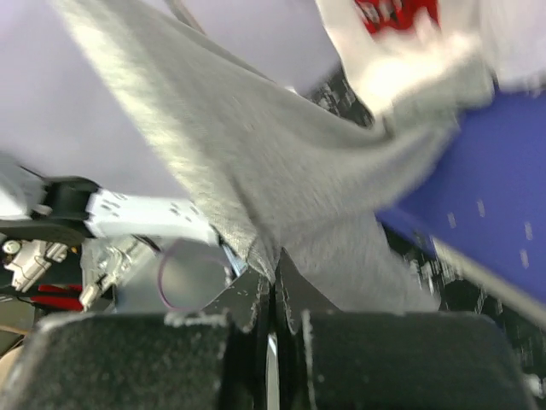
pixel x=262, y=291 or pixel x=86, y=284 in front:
Pixel x=262, y=291.
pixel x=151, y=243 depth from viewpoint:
32.8 inches.
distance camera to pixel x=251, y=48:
27.9 inches.
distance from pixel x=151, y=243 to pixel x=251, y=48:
20.3 inches.
